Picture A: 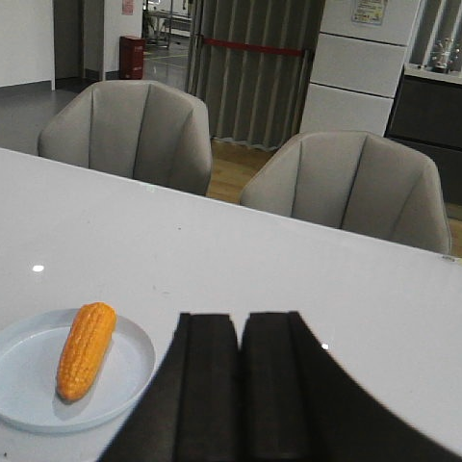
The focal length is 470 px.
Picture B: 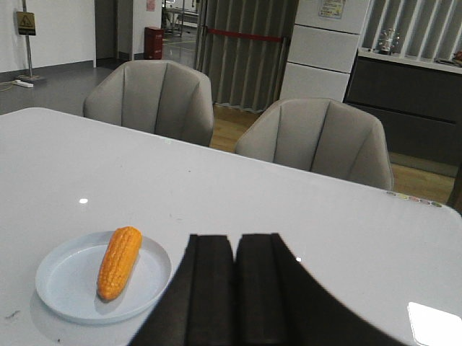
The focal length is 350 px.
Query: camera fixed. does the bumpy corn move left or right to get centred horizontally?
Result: right
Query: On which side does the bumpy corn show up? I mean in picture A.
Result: left
